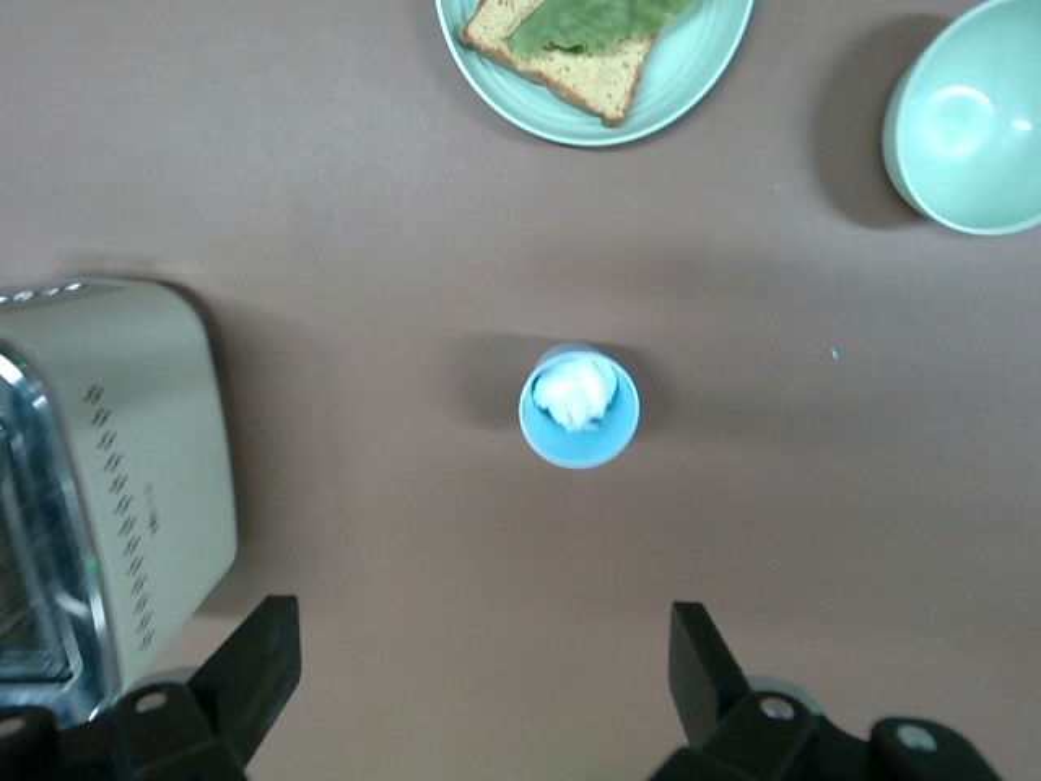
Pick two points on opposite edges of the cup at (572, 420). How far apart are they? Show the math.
True size ~ 8.3 cm
Endpoints: (549, 460), (609, 358)
Size in pixels = sqrt((609 - 549)**2 + (460 - 358)**2) = 118 px
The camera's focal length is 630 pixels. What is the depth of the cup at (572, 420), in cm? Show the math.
Depth = focal length * true size / size in pixels = 630 * 8.3 / 118 = 44.3 cm
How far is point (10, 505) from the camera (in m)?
0.323
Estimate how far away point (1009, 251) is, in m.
0.451
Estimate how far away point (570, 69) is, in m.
0.399
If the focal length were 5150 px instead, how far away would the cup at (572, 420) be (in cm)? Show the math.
Depth = focal length * true size / size in pixels = 5150 * 8.3 / 118 = 362.2 cm
